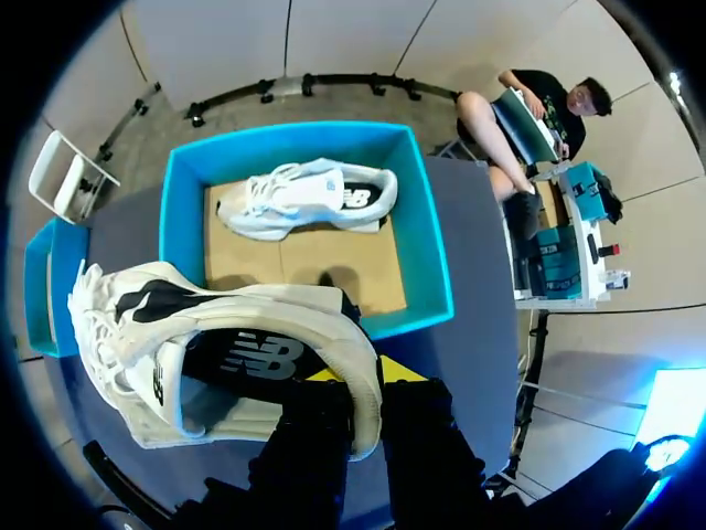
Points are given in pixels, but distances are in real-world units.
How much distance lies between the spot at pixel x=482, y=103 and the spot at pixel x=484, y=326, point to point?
That's roughly 81.9 centimeters.

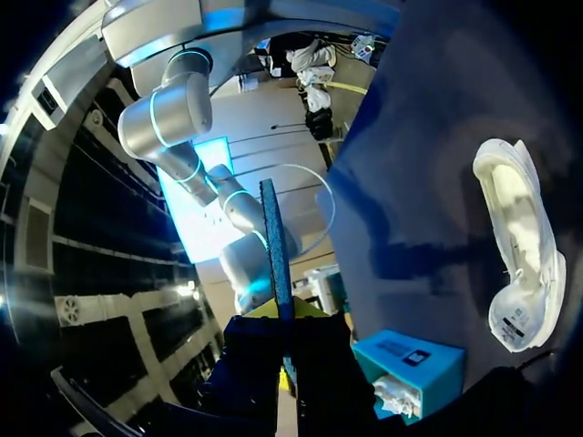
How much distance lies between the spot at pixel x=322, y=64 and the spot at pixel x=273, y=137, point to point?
That's roughly 112.9 centimeters.

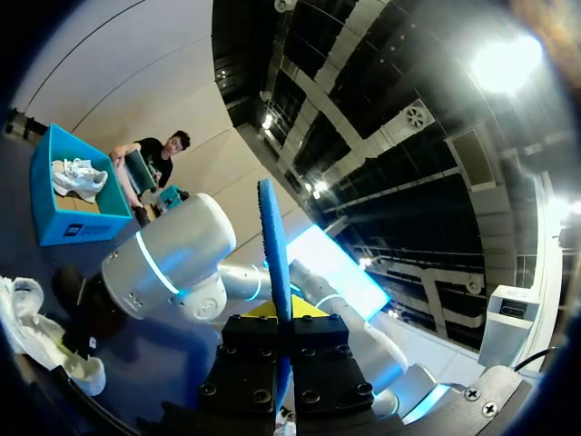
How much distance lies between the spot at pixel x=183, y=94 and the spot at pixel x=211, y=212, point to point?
That's roughly 234.2 centimeters.

